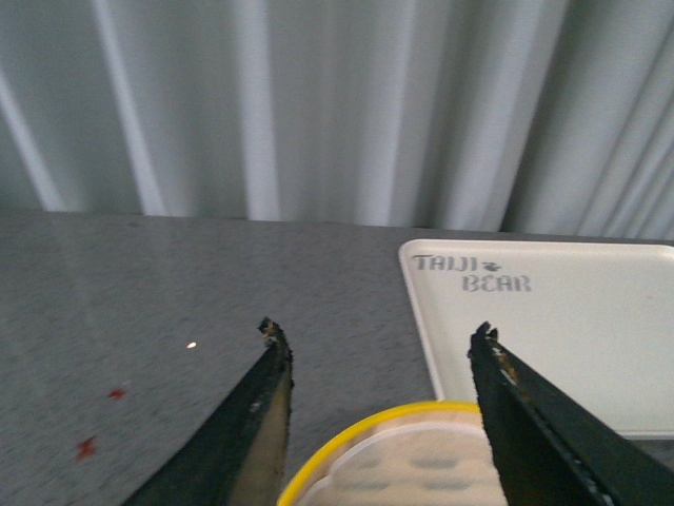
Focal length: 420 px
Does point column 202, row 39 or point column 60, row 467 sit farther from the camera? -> point column 202, row 39
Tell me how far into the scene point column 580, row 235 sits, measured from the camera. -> ~587 millimetres
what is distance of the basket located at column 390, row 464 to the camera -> ~258 millimetres
